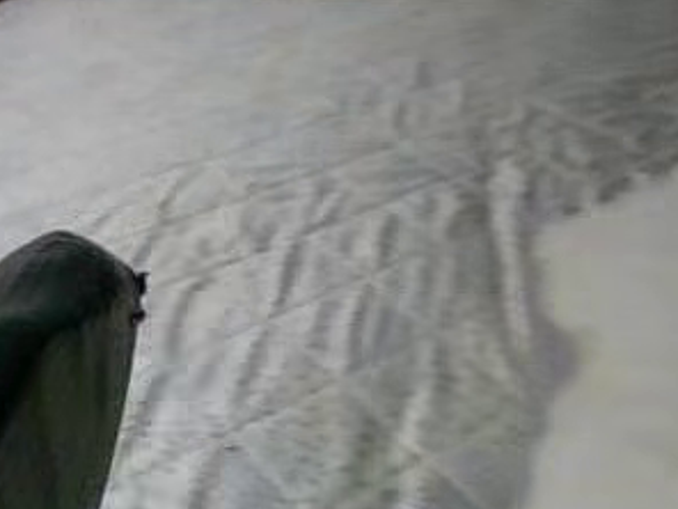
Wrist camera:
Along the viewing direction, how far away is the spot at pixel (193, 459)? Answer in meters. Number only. 0.654
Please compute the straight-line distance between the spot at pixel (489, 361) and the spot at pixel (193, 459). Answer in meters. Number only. 0.236
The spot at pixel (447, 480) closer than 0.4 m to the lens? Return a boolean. false
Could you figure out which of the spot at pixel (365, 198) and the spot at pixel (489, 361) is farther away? spot at pixel (365, 198)
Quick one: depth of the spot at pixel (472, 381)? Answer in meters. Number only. 0.705
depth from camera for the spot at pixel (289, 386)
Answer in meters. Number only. 0.709
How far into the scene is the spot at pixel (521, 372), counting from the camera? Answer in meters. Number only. 0.713
